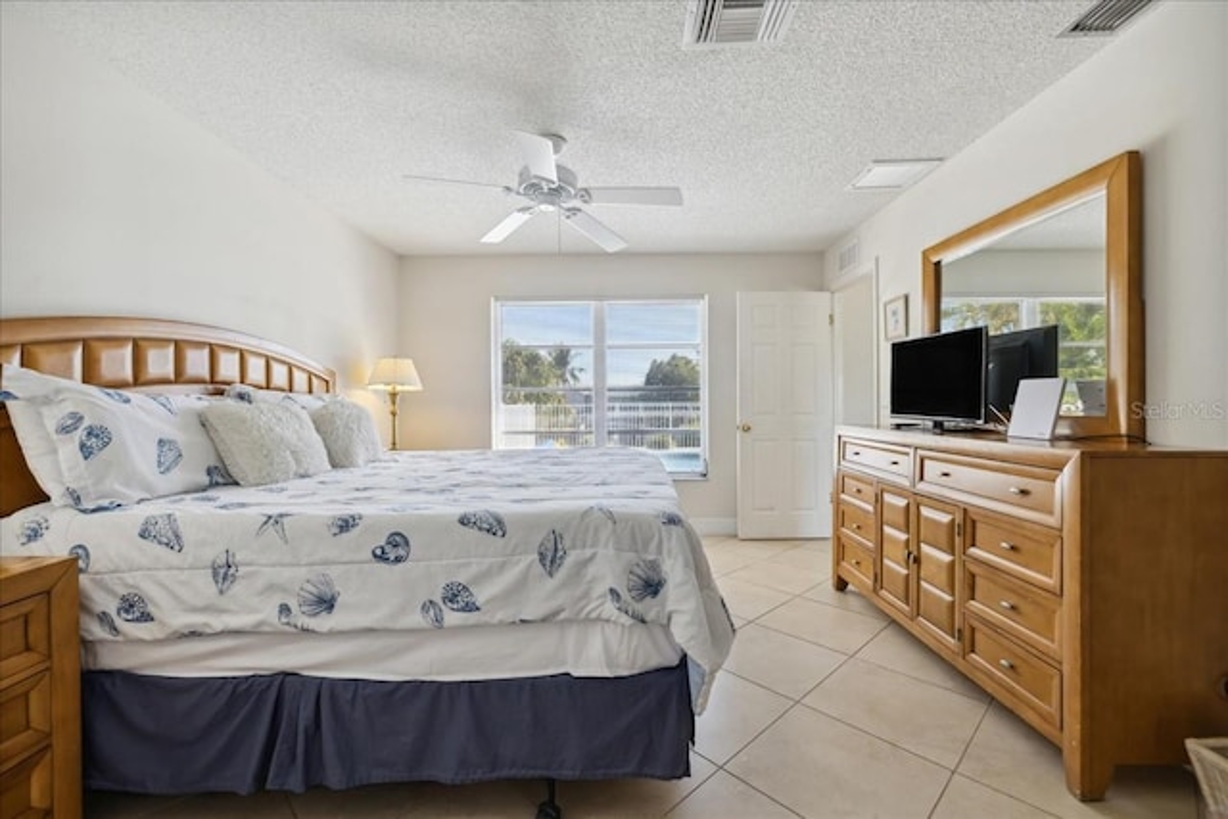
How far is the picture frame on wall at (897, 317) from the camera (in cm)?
323.2
